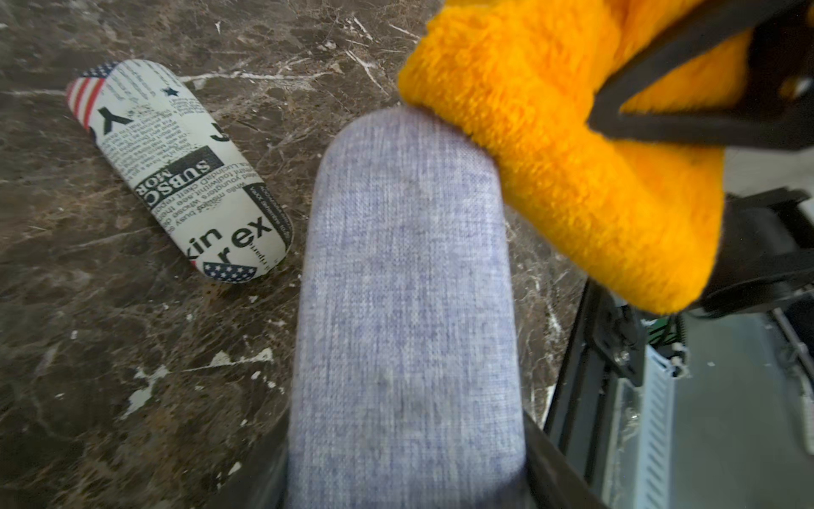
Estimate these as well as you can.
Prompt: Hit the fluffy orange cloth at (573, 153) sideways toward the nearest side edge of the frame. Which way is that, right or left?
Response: Right.

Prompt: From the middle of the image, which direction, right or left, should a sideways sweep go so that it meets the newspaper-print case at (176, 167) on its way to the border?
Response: Left.

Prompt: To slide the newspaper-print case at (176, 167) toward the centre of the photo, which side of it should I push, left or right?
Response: Left.

